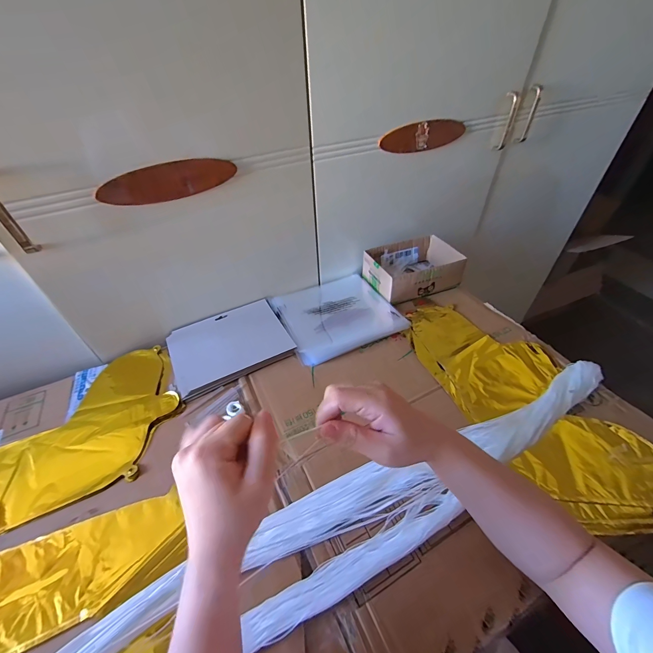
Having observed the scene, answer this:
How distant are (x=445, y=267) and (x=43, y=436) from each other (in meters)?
0.754

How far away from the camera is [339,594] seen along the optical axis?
0.314 meters

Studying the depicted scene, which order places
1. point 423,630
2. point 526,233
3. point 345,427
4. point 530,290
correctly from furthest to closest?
1. point 530,290
2. point 526,233
3. point 423,630
4. point 345,427

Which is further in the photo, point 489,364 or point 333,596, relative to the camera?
point 489,364

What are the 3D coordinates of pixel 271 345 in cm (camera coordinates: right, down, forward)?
(-10.3, 3.6, 57.5)

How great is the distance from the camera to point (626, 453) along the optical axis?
0.430 m

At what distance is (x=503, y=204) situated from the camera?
1032 millimetres

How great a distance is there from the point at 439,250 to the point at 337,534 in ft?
1.988

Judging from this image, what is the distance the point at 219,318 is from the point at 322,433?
0.456m

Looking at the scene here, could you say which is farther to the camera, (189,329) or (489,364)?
(189,329)

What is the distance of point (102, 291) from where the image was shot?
1.814 ft

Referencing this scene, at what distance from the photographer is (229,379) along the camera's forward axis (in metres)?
0.528

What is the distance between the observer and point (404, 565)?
346mm

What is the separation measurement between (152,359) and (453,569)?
55.8cm

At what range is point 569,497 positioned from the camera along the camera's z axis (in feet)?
1.296

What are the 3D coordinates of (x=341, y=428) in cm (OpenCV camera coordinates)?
(1.2, 8.0, 24.1)

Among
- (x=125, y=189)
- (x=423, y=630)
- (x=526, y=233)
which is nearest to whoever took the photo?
(x=423, y=630)

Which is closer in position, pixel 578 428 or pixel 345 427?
pixel 345 427

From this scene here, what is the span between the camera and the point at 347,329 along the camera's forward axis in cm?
59.3

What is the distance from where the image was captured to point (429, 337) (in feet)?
1.925

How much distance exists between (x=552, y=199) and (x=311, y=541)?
115.9cm

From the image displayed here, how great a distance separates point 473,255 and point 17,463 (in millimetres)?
1339

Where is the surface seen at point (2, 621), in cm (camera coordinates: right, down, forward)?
(-33.1, 30.1, 30.9)
